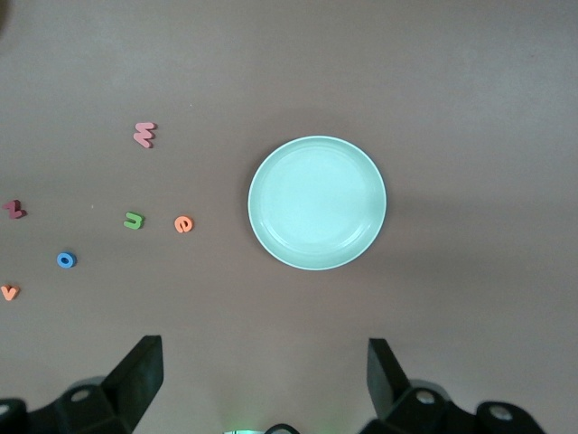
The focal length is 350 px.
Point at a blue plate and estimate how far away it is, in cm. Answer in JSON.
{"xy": [318, 199], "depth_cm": 52.1}
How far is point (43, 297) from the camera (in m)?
0.568
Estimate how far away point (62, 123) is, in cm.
49.0
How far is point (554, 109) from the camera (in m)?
0.495
